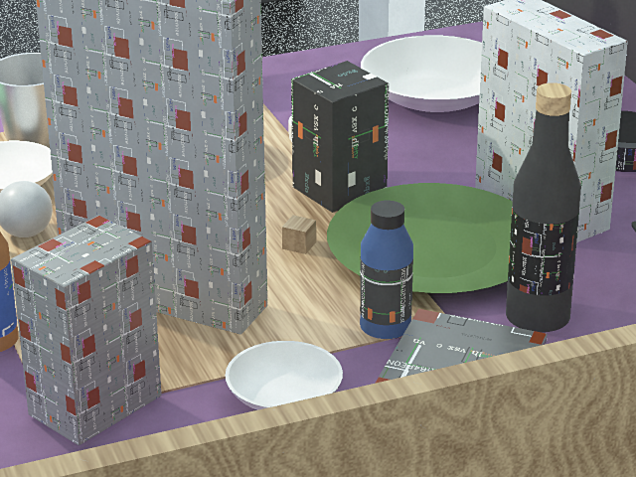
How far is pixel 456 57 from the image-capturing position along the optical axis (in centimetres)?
204.8

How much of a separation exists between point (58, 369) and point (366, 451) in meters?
0.402

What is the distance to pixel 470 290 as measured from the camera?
5.268 ft

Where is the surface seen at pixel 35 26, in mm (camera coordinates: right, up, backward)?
(-633, 475, -3851)

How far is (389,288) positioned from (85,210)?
28.9 centimetres

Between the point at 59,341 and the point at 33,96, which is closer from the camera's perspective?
the point at 59,341

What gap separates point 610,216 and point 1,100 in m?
0.656

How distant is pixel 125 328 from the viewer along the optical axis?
4.671ft

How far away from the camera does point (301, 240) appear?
5.539ft

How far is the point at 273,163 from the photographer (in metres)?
1.857

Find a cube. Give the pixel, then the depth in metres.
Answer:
(299, 235), 1.686 metres

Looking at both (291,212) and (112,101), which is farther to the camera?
(291,212)

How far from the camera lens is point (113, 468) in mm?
1019

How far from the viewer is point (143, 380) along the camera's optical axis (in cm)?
146.4

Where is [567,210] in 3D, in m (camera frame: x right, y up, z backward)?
(0.220, 0.025, -1.517)

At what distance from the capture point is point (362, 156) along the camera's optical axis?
1.756m

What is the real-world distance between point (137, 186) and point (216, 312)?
137 millimetres

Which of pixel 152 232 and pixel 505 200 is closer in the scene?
pixel 152 232
